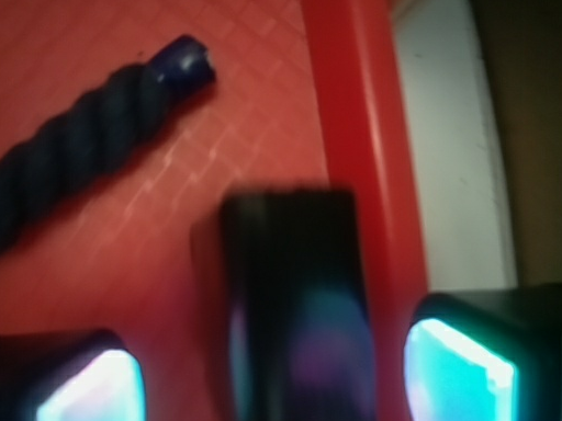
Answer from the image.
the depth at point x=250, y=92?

98 millimetres from the camera.

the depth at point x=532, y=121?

106 millimetres from the camera.

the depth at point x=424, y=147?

112 millimetres from the camera.

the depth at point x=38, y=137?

74 millimetres from the camera.

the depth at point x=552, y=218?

104 millimetres from the camera.

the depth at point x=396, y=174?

86 millimetres from the camera.

